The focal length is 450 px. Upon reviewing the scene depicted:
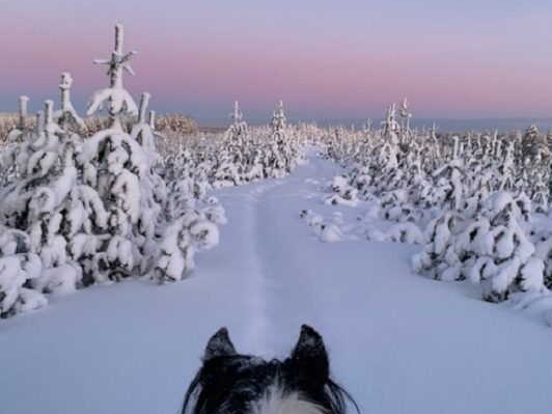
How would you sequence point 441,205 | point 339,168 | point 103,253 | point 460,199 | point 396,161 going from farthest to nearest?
1. point 339,168
2. point 396,161
3. point 441,205
4. point 460,199
5. point 103,253

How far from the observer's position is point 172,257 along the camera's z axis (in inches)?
341

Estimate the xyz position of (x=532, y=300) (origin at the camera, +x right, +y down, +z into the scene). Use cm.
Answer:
(404, 147, 693)

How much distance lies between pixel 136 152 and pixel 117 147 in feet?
1.20

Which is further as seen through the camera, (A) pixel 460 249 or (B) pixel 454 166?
(B) pixel 454 166

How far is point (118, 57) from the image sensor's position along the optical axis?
9.04 m

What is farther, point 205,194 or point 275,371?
point 205,194

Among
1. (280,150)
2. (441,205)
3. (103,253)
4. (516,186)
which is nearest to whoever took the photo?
(103,253)

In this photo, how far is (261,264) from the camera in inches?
432

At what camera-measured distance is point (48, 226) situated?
27.3ft

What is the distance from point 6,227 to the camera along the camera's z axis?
27.3 ft

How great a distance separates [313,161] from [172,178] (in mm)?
44458

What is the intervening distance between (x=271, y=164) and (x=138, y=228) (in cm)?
3164

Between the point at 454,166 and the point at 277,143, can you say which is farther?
the point at 277,143

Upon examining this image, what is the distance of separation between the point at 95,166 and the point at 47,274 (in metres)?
2.47

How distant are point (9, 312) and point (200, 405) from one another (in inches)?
265

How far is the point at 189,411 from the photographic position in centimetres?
369

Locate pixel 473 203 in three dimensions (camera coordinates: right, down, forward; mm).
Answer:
(4869, -78, 10878)

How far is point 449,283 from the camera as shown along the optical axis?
886 cm

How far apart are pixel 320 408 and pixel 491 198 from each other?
923 centimetres

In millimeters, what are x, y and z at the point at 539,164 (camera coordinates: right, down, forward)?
(28878, -4674, 48285)

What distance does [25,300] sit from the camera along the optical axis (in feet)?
23.1

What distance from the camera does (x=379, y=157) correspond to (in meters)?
31.1
